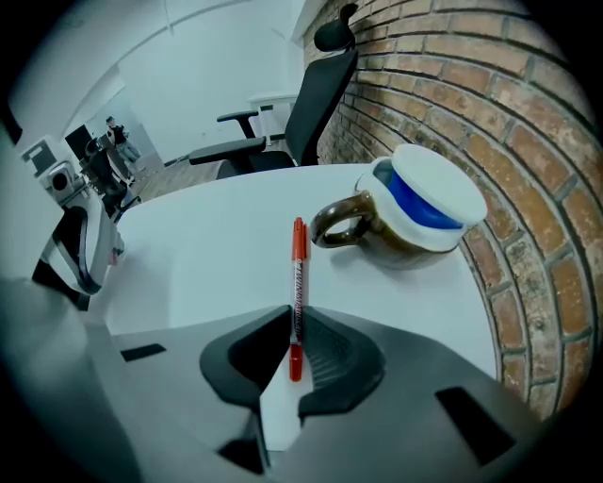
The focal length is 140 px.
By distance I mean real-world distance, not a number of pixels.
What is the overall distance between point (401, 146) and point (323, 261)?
117 millimetres

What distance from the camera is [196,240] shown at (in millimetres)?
149

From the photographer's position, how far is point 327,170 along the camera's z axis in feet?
0.698

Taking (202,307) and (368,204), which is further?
(202,307)

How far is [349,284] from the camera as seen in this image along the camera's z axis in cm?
11.9

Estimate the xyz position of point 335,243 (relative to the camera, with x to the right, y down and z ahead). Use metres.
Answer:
(0.031, 0.005, 0.117)

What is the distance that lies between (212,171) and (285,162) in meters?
1.467

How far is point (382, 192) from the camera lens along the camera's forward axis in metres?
0.081

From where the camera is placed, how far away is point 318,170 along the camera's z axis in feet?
0.698

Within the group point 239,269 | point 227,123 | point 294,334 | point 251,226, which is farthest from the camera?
point 227,123

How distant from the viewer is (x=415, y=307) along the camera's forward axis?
0.338ft

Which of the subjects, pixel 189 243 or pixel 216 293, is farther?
pixel 189 243

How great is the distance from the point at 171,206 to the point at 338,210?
0.261m

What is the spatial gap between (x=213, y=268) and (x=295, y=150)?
61.4 cm

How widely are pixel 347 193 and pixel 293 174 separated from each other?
8.6 centimetres

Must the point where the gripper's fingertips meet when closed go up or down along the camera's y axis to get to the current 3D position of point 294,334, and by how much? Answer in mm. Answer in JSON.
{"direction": "down", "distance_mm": 29}

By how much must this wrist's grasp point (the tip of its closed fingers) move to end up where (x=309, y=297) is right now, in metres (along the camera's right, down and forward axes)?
(0.015, -0.003, 0.008)

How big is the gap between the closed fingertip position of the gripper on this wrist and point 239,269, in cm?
6.0

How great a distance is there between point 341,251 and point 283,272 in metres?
0.060

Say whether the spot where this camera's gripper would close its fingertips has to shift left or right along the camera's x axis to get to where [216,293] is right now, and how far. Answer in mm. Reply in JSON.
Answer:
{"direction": "left", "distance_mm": 70}

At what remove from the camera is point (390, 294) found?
112 millimetres

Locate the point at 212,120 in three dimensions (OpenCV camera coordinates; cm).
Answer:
(-131.7, -178.4, 159.2)

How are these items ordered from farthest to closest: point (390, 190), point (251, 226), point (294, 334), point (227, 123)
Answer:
1. point (227, 123)
2. point (251, 226)
3. point (294, 334)
4. point (390, 190)

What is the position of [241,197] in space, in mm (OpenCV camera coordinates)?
(-79, -55, 184)

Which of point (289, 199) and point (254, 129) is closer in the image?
point (289, 199)

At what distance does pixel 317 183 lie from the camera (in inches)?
7.63

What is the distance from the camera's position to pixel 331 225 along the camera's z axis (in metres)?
0.095
